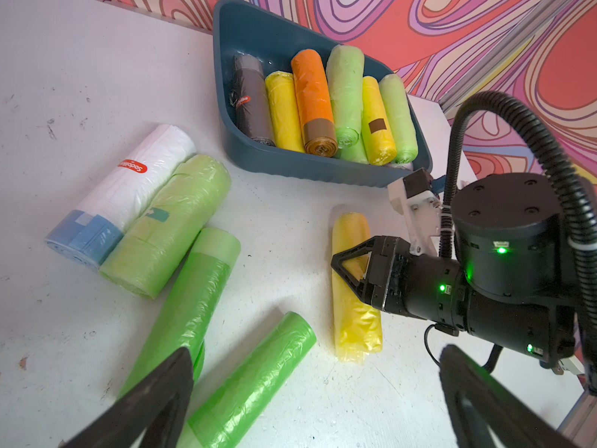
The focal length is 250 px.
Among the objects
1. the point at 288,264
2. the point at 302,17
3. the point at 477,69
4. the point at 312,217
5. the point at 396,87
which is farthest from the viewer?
the point at 477,69

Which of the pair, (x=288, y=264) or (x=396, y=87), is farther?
(x=396, y=87)

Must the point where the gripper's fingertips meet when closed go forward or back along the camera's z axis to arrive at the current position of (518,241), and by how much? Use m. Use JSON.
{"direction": "forward", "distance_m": 0.039}

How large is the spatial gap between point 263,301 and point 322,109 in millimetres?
240

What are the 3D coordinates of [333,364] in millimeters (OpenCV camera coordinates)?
(41, 151, 289)

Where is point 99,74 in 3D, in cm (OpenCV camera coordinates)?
(-23.3, -16.6, 30.9)

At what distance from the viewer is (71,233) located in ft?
0.665

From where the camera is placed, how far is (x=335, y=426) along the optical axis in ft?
0.869

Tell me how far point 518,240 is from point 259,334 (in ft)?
0.771

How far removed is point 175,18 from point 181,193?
347 mm

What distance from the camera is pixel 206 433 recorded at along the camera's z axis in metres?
0.194

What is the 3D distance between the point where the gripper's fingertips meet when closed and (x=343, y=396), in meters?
0.230

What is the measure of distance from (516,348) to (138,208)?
0.326 metres

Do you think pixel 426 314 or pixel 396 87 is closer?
pixel 426 314

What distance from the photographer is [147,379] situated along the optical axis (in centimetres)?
8.0

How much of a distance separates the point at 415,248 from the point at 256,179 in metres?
0.214

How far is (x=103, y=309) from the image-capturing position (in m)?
0.227

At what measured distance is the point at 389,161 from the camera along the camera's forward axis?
1.260 feet

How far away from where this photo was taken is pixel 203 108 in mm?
352

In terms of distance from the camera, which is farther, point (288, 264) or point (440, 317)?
point (288, 264)

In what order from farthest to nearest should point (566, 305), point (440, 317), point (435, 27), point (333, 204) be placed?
point (435, 27) > point (333, 204) > point (440, 317) > point (566, 305)

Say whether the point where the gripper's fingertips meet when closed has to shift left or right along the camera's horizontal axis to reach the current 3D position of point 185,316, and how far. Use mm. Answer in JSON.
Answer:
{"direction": "left", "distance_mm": 99}

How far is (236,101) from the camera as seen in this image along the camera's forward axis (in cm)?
34.7

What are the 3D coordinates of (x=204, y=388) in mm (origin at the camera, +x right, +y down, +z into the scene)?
(-83, 139, 233)

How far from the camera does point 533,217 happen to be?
5.17 inches

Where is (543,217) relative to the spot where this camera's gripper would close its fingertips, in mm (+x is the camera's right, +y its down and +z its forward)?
(128, -52, 33)
